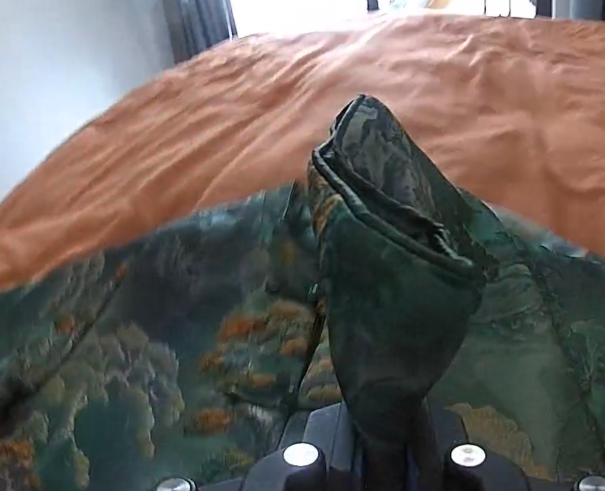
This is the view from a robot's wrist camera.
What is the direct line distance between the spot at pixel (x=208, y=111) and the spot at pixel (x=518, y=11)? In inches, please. Straight line: 83.9 inches.
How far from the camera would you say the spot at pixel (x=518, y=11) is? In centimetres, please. 189.0 centimetres or so.
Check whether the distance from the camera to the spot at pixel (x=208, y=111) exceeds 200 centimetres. no
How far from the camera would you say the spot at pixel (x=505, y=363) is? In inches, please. 8.4 inches.
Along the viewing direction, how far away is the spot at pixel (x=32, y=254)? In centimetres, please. I'd estimate 46.1 centimetres.
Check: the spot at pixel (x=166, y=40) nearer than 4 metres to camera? yes
